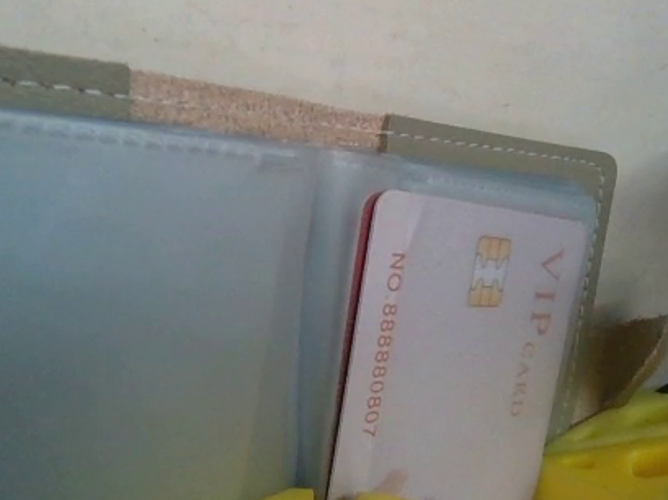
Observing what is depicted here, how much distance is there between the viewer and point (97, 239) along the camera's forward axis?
0.07m

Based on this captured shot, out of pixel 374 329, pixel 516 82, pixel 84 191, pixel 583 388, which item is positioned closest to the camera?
pixel 84 191

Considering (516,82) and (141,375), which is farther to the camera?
(516,82)

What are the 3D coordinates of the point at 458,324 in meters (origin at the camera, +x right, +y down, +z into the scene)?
(0.019, 0.012, 0.099)

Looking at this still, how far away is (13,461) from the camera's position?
0.07m

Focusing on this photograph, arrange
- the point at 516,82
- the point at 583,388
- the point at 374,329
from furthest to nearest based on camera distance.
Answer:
the point at 583,388, the point at 516,82, the point at 374,329

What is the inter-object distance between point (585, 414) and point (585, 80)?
7.2 cm

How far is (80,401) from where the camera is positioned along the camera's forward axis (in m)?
0.07

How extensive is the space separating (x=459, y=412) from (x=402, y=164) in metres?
0.04

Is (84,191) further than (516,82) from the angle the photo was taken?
No

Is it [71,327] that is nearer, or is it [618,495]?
[71,327]

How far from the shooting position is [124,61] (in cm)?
8.4

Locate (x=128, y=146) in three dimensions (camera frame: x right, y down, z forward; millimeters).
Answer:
(-23, -11, 71)

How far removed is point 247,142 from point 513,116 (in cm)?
5.8

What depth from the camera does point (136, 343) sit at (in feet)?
0.24

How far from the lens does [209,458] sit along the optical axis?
8.0 centimetres

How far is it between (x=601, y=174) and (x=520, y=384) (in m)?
0.05

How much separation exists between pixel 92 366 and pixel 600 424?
0.11m

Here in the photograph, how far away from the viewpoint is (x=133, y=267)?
72mm

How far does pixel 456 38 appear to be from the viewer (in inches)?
4.30

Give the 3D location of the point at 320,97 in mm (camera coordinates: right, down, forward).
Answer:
(-2, -23, 98)

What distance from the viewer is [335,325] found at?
0.09 metres

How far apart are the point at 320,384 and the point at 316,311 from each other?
0.41 inches
